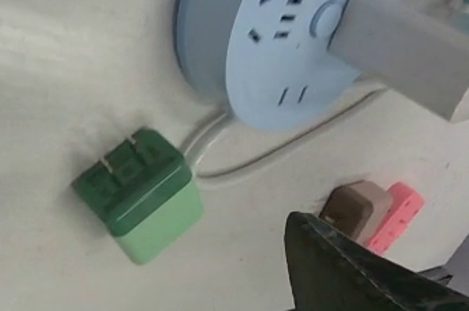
sideways move needed to align with the white block-shaped plug near (x=457, y=65) (cm)? Just the number. Positive means left.
=> -10.5
if the hand moves 3 cm straight ahead, does it still fall short of the white block-shaped plug near (x=457, y=65)
(Y/N)
=> Y
